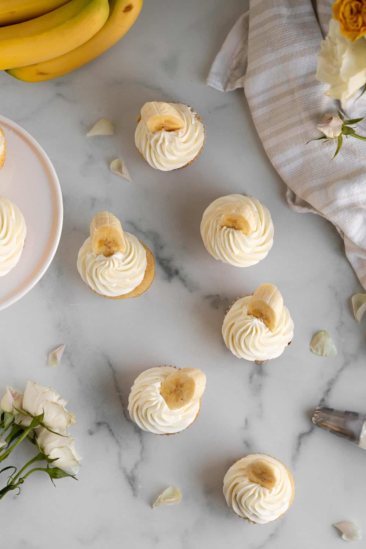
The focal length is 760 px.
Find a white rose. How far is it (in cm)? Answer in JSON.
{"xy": [45, 405], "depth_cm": 65.5}
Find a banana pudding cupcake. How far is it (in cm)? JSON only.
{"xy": [114, 260], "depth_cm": 66.8}
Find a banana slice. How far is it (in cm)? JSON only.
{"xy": [106, 234], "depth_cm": 66.8}
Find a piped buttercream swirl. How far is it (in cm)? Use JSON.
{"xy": [235, 238], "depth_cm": 67.8}
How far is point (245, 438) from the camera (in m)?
0.713
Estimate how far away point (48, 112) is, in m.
0.721
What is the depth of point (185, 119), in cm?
69.2
